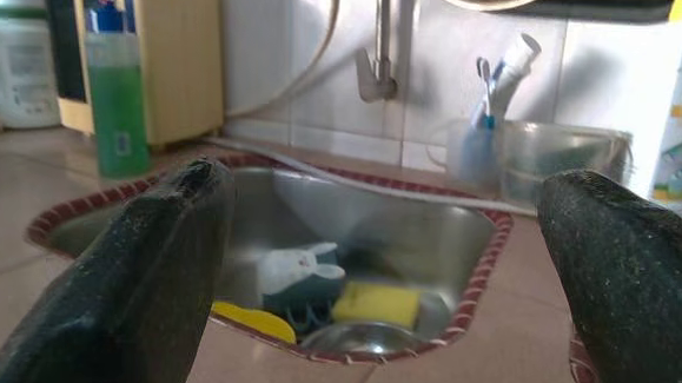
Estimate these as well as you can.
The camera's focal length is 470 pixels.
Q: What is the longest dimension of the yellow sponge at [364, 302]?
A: Approx. 9.8 centimeters.
